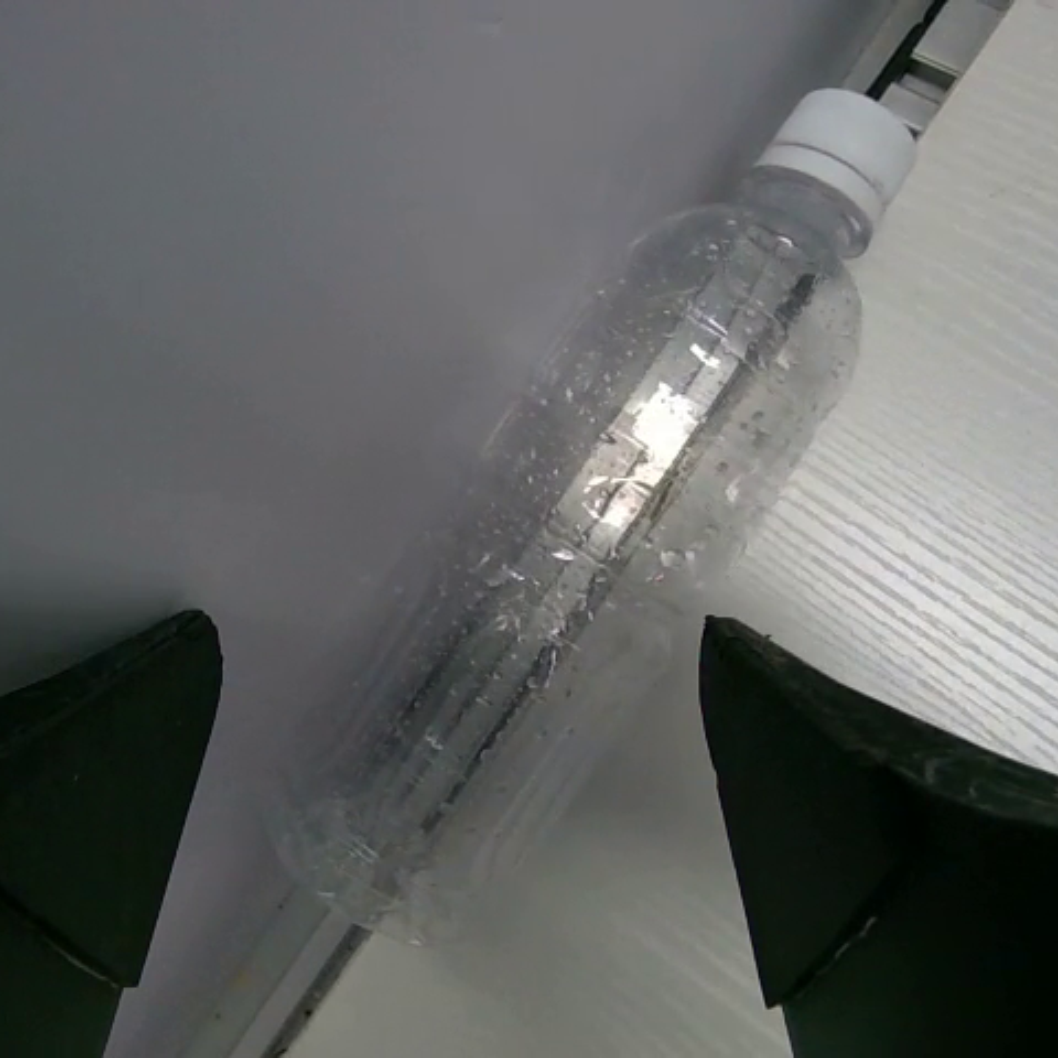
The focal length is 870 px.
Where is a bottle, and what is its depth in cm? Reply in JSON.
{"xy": [627, 479], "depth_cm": 20.5}
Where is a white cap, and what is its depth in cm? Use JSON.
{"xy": [838, 137], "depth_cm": 17.9}
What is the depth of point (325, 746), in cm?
20.7
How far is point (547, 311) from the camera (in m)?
0.178
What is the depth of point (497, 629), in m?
0.212
